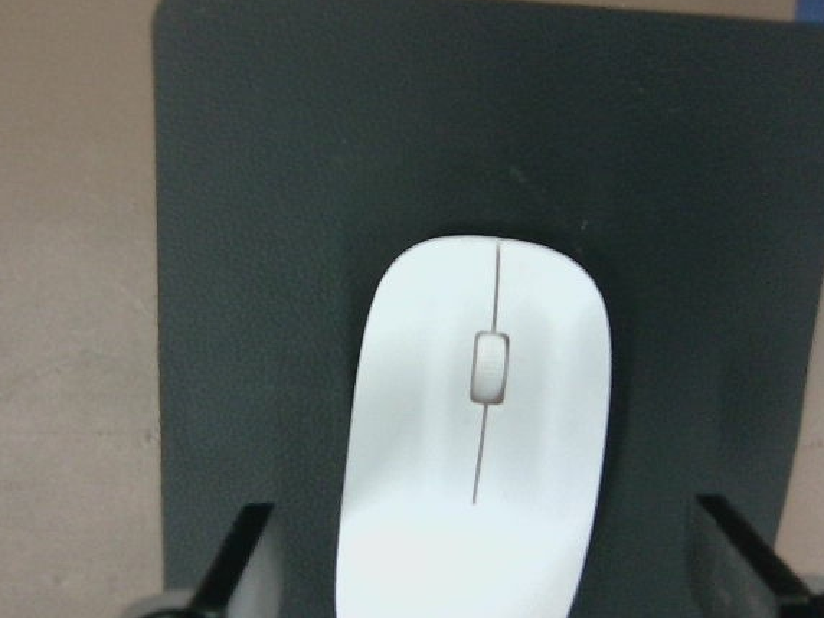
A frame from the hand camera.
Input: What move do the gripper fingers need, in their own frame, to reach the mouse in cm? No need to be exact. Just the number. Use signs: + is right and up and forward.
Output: [0, 3, -1]
